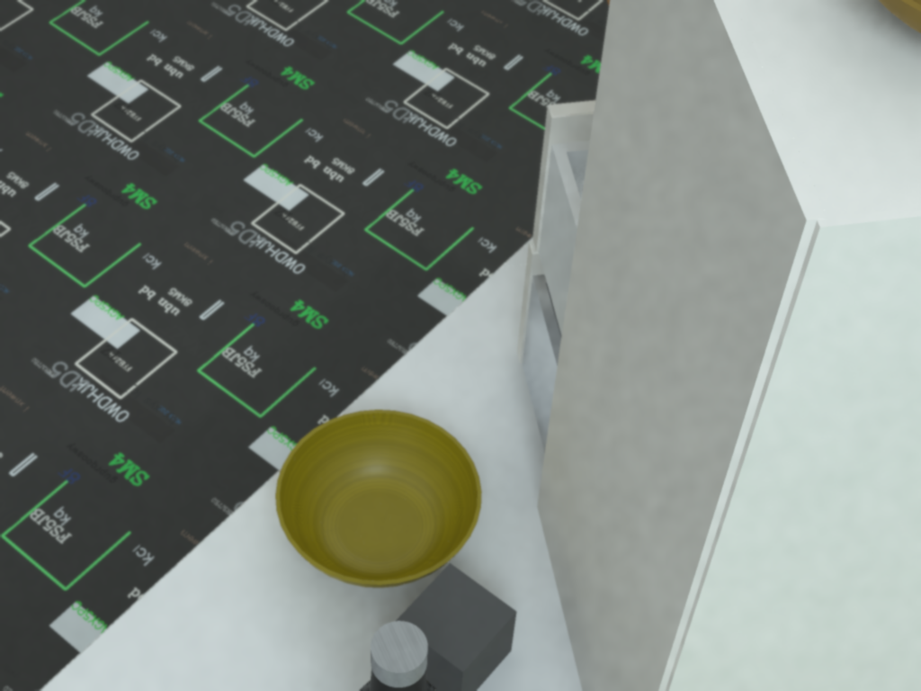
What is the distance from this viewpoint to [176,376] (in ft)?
6.42

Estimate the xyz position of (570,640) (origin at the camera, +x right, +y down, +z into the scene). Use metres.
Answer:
(0.076, 0.203, 1.077)

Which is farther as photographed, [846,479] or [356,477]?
[356,477]

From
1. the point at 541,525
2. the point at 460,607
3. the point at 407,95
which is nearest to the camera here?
the point at 460,607

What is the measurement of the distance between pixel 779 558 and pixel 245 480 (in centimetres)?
120.1

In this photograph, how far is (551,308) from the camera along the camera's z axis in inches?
43.81

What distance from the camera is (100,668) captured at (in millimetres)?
1053

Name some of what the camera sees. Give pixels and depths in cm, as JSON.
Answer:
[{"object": "bowl", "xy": [378, 498], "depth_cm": 114.0}]

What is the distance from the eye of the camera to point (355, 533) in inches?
44.14

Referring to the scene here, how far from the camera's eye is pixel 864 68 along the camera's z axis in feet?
1.96

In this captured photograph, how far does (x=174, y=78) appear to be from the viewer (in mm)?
2287

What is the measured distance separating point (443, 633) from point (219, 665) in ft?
0.53

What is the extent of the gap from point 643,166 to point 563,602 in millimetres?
429

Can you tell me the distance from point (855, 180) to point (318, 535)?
63.3 cm

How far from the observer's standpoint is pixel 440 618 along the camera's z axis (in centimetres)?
102.3

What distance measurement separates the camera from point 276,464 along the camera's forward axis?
6.177 feet

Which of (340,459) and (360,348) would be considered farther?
(360,348)

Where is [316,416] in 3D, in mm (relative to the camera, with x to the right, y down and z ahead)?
(-178, 87, 1929)
